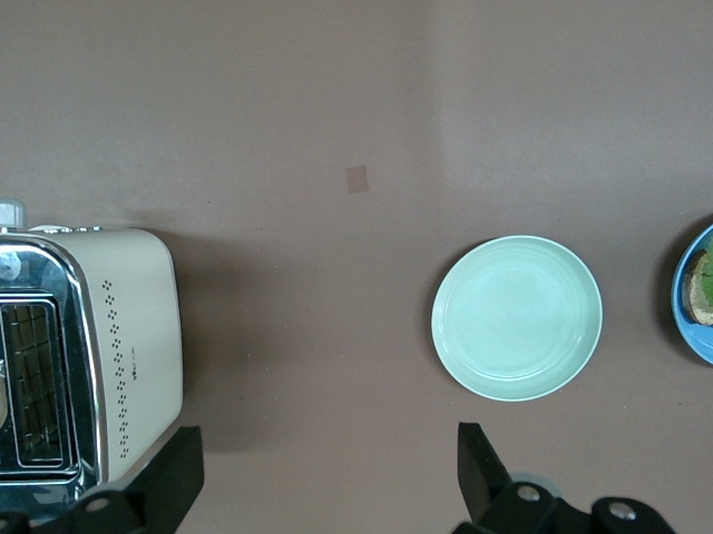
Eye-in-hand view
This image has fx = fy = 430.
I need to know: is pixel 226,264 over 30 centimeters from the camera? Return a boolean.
True
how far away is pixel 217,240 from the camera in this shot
51.2 centimeters.
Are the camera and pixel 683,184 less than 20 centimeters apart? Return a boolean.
False
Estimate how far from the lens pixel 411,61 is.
48.3 centimeters.
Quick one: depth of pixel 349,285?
51.8 centimeters.
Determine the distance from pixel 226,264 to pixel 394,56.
30.8 centimeters.
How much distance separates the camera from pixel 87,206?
50.8 centimeters.
